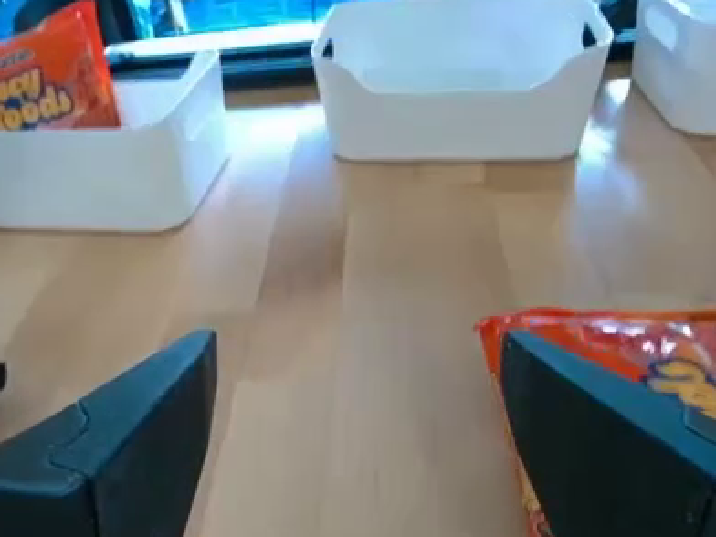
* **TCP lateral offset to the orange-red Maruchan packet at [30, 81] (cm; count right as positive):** -20
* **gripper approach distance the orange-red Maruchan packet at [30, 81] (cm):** 33
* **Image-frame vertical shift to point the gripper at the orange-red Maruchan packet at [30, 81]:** up
